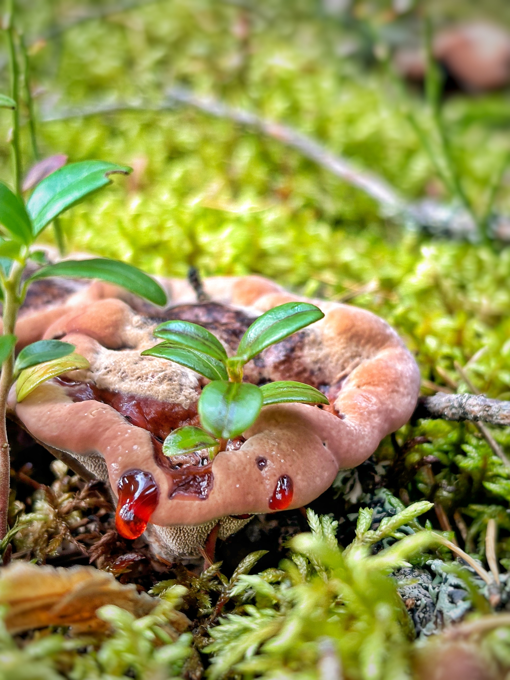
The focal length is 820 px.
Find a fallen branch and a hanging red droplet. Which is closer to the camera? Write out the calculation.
Fallen branch: pixel (267, 128), depth ≈ 26.7 cm
Hanging red droplet: pixel (135, 503), depth ≈ 10.5 cm
Depths: 10.5 < 26.7
Closer to the camera: hanging red droplet
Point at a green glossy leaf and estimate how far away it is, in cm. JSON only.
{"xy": [109, 275], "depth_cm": 11.8}
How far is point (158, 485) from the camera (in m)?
0.106
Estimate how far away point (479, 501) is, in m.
0.145
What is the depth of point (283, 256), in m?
0.212
